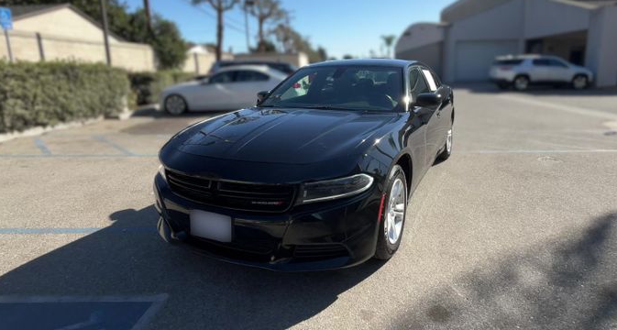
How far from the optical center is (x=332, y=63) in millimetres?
4743

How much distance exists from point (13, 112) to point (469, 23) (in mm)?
28062

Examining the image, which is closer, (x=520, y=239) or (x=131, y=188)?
(x=520, y=239)

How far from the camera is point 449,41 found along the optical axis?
3003 centimetres

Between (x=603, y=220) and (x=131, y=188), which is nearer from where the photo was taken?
(x=603, y=220)

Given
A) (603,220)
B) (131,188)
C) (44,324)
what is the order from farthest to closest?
(131,188), (603,220), (44,324)

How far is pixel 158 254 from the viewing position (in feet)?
11.5

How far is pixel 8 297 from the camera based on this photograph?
2.90m

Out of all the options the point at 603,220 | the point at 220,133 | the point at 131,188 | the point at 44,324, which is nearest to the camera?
the point at 44,324

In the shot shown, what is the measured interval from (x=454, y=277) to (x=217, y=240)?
173cm

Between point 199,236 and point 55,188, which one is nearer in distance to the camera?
point 199,236

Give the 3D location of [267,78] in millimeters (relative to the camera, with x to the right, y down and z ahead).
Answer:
(-1231, -2582, 12607)

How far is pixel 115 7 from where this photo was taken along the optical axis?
28231 mm

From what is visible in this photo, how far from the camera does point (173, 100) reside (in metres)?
12.9

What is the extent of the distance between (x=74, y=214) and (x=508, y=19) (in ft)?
99.3

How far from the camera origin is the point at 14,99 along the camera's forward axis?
8748 millimetres

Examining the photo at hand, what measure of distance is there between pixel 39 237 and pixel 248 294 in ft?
7.46

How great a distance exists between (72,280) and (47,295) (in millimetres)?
208

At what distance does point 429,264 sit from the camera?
3308mm

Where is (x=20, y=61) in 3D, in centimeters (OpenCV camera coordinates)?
(-628, -225, 917)

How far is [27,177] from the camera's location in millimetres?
5941

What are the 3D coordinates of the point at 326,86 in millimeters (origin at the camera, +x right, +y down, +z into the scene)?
(187, -799, 4320)

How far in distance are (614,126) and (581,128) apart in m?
0.97
